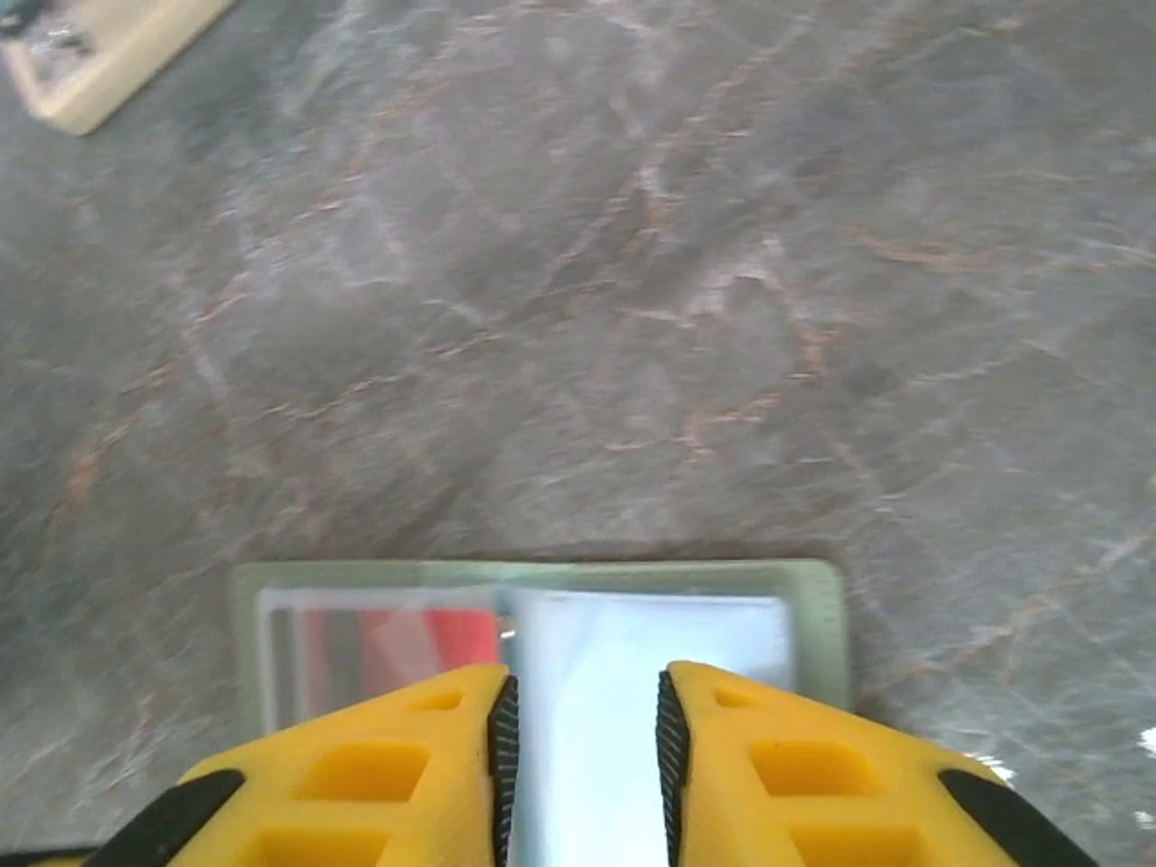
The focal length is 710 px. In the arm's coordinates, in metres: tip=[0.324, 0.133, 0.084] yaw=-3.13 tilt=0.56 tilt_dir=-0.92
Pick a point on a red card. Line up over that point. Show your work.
Red card: pixel (425, 636)
Spot straight below the gripper: (695, 580)
Offset right in the picture: about -0.069 m
Offset up in the picture: about -0.020 m
Picture right, in the arm's axes = (cos(yaw), sin(yaw)) = (cos(-3.13), sin(-3.13)) = (-1.000, -0.012)
Picture up, in the arm's axes = (-sin(yaw), cos(yaw)) = (0.012, -1.000)
Move = offset right * picture right + offset up * picture up = -0.069 * (-1.000, -0.012) + (-0.020) * (0.012, -1.000) = (0.069, 0.021) m
Goal = tip + move = (0.324, 0.133) + (0.069, 0.021) = (0.393, 0.154) m
Length of the move = sqrt(0.069^2 + 0.021^2) = 0.072 m
Lined up before moving (within 0.02 m)? 0.072 >= 0.02, so no
